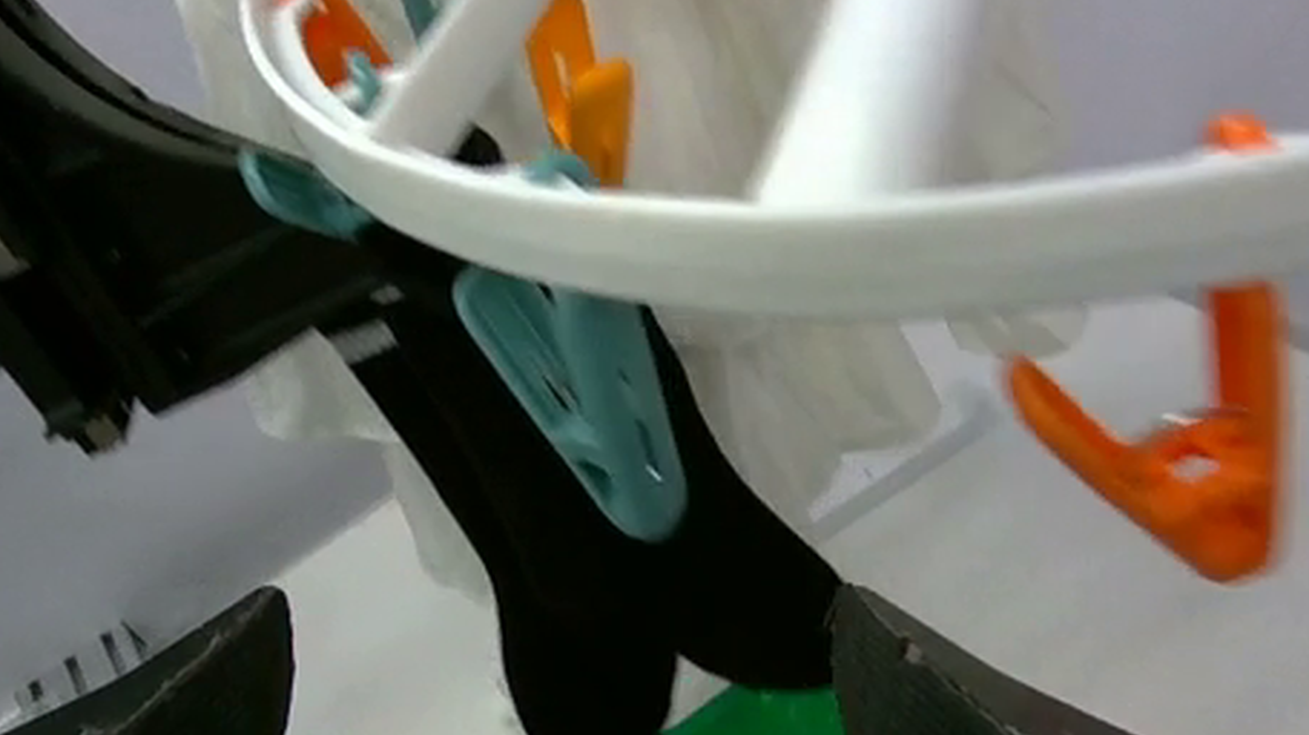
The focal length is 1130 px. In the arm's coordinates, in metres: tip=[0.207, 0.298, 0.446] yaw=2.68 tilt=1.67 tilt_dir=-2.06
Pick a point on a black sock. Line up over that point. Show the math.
Black sock: pixel (592, 569)
Where the gripper would land: below the picture
Gap right in the picture ≈ -0.035 m
Gap up in the picture ≈ 0.140 m
Picture right, in the arm's axes = (cos(yaw), sin(yaw)) = (cos(2.68), sin(2.68)) = (-0.895, 0.445)
Picture up, in the arm's axes = (-sin(yaw), cos(yaw)) = (-0.445, -0.895)
Move = gap right × picture right + gap up × picture up = -0.035 × (-0.895, 0.445) + 0.140 × (-0.445, -0.895) = (-0.031, -0.141) m
Goal = tip + move = (0.207, 0.298) + (-0.031, -0.141) = (0.176, 0.157) m
Distance to move = √((-0.031)² + (-0.141)²) = 0.144 m
Lined up before the move (within 0.02 m)? 0.144 ≥ 0.02, so no
